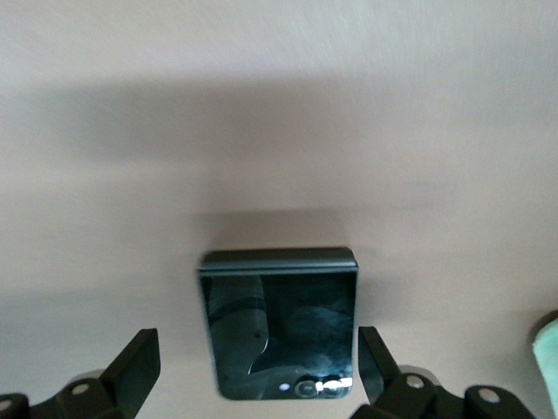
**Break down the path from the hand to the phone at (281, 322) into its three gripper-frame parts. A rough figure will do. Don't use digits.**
Right: one centimetre, up: one centimetre, back: one centimetre

